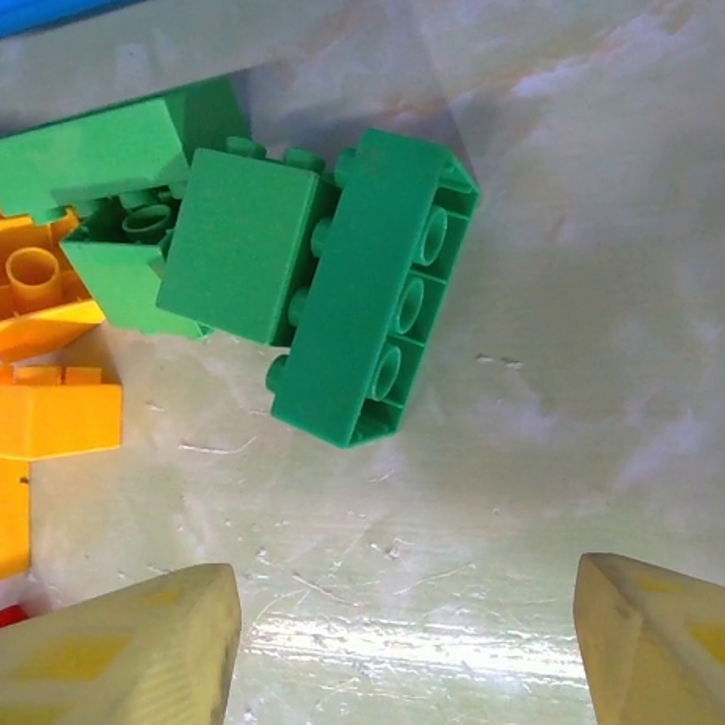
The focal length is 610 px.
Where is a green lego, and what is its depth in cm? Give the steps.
Pixel: (388, 247)
Edge pixels: (318, 437), (421, 141)
Apparent span = √((421 - 318)² + (437 - 141)²) = 313 px
Actual span ≈ 6.3 cm
Distance from the camera = focal length · actual span / apparent span = 610 · 6.3 / 313 = 12.3 cm
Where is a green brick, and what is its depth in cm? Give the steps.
Pixel: (134, 145)
Edge pixels: (99, 110), (124, 192)
Apparent span = √((124 - 99)² + (192 - 110)²) = 86 px
Actual span ≈ 1.9 cm
Distance from the camera = focal length · actual span / apparent span = 610 · 1.9 / 86 = 13.5 cm
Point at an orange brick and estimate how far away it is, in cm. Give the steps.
Pixel: (25, 411)
Edge pixels: (31, 459), (34, 368)
Apparent span = √((34 - 31)² + (459 - 368)²) = 91 px
Actual span ≈ 2.4 cm
Distance from the camera = focal length · actual span / apparent span = 610 · 2.4 / 91 = 16.1 cm
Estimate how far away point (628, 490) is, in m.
0.14
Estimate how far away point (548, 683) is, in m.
0.14
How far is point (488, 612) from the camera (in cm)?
14.5
